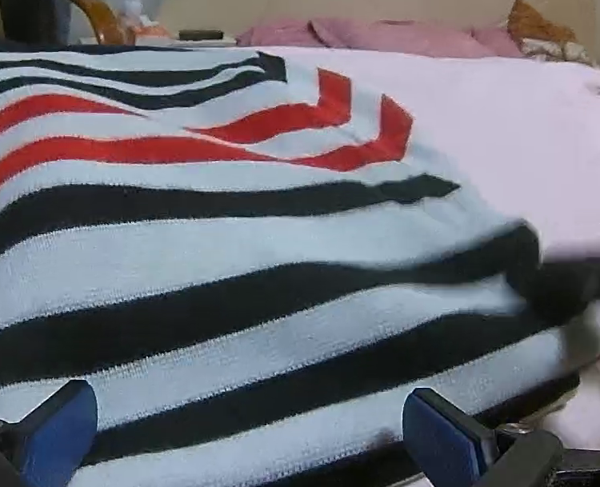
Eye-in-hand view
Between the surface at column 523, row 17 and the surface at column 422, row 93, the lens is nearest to the surface at column 422, row 93.
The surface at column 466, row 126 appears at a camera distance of 47.2 centimetres.
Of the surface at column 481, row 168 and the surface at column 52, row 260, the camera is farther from the surface at column 481, row 168.
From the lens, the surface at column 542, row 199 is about 38.4 centimetres away.
